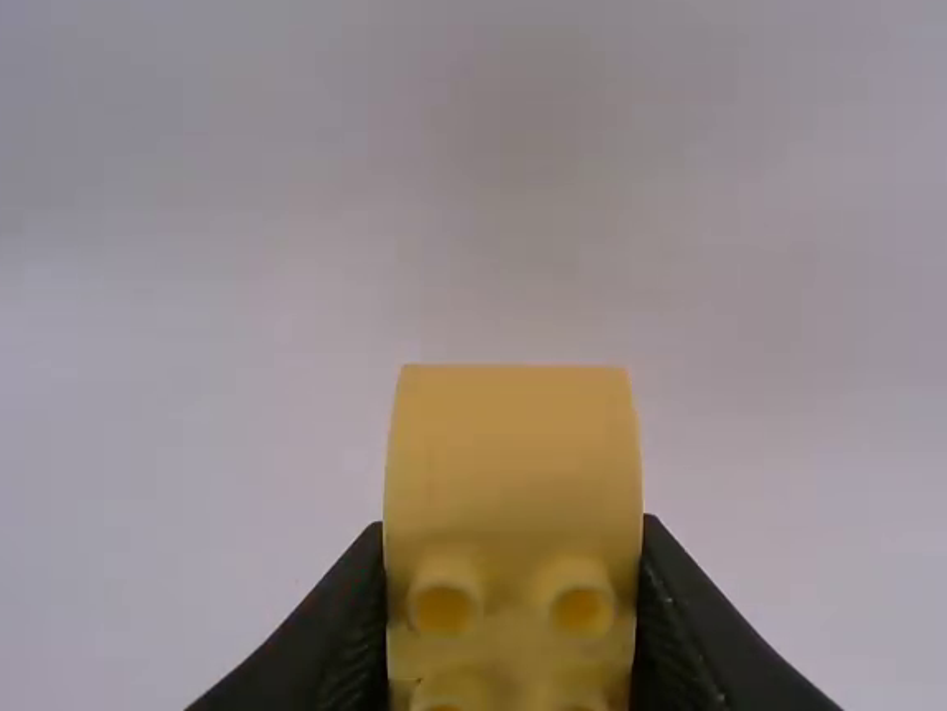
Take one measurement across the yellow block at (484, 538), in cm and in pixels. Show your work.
Real size ≈ 3.1 cm
Endpoints: (385, 538), (640, 538)
Size in pixels = 640 - 385 = 255 px
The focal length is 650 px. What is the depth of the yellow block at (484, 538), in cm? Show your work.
Distance = focal length × real size / size in pixels = 650 × 3.1 / 255 = 7.9 cm
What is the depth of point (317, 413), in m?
0.167
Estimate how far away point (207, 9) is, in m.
0.139
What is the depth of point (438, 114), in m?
0.146
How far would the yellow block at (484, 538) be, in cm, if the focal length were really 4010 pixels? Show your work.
Distance = focal length × real size / size in pixels = 4010 × 3.1 / 255 = 48.7 cm
